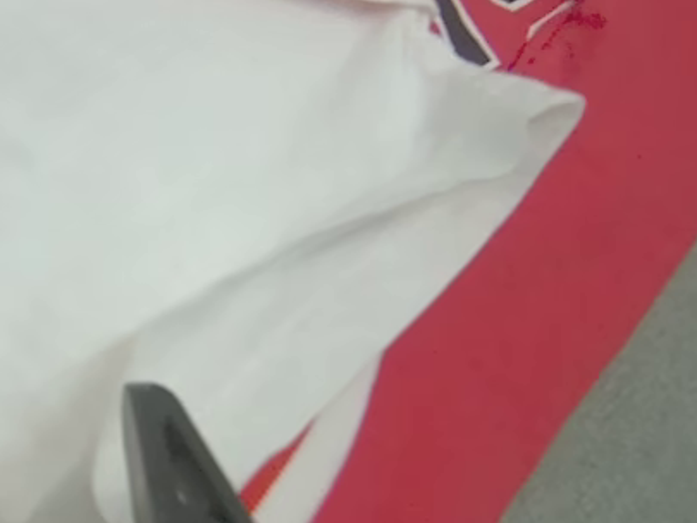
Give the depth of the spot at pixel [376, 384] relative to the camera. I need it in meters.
Maybe 0.170m.

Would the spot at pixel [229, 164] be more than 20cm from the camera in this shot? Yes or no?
No.

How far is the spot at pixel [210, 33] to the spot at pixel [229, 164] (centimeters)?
Looks like 2.8cm.

